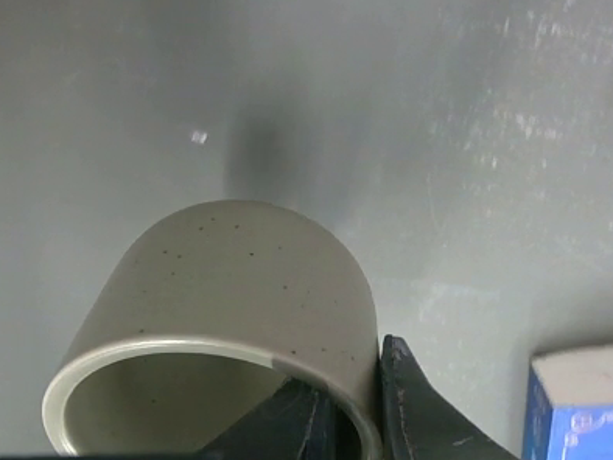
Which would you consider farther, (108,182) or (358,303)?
(108,182)

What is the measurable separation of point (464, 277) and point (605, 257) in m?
0.048

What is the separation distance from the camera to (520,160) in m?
0.176

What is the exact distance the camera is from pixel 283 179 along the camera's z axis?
18.2 centimetres

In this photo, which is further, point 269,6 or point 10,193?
point 10,193

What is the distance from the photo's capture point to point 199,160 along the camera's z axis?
0.588 feet

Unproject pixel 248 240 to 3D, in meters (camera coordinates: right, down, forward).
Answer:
(-0.012, 0.002, 0.123)

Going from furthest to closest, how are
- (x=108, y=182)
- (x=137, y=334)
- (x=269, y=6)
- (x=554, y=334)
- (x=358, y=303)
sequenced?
(x=554, y=334) > (x=108, y=182) > (x=269, y=6) > (x=358, y=303) > (x=137, y=334)

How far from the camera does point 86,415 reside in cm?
12.9

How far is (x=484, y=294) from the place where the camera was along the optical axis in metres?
0.205

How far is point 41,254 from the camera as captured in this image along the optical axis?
0.655 feet

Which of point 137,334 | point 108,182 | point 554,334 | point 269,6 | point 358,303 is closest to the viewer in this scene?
point 137,334

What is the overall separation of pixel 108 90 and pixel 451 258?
0.114m

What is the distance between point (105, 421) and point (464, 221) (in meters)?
0.117

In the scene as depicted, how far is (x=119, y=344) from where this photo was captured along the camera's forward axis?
10.4 cm

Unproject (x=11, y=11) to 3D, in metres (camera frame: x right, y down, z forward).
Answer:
(-0.072, -0.053, 0.158)

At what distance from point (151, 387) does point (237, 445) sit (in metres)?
0.073

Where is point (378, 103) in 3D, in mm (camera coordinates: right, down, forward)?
(20, -34, 167)

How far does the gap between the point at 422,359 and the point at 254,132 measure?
0.107 meters

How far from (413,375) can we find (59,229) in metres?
0.129

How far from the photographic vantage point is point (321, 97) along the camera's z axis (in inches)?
6.58

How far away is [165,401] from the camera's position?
0.151 metres

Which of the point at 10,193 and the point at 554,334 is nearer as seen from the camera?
the point at 10,193
